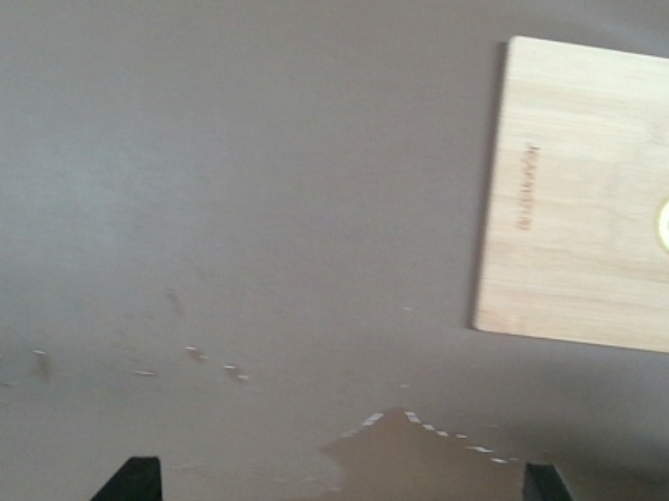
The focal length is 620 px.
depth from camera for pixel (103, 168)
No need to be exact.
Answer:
20 inches
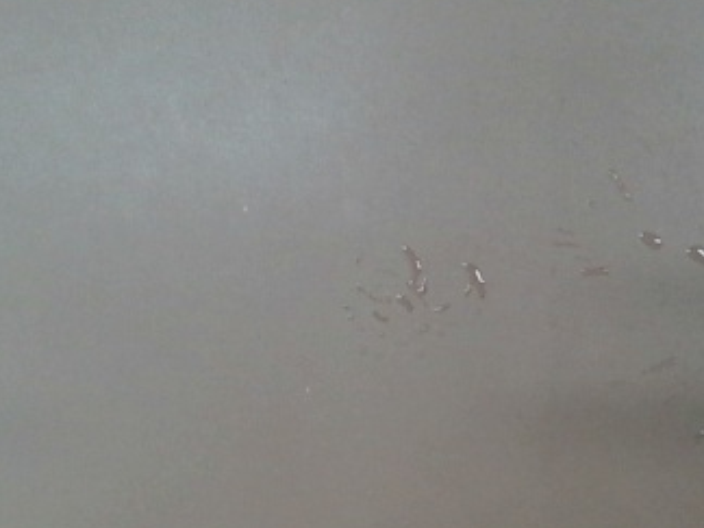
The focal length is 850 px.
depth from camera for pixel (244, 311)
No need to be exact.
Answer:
24 inches
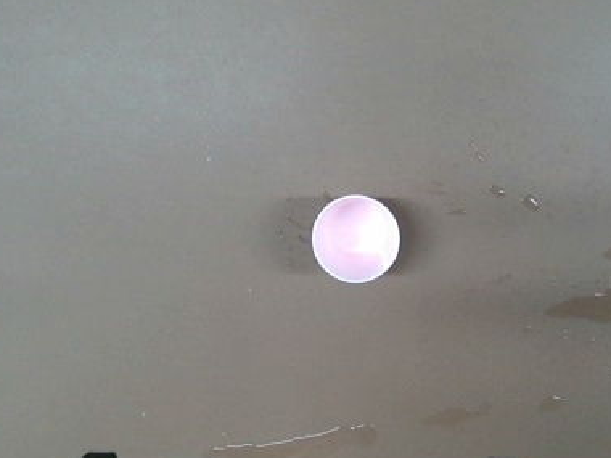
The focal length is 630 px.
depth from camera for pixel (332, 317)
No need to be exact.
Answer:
25 inches
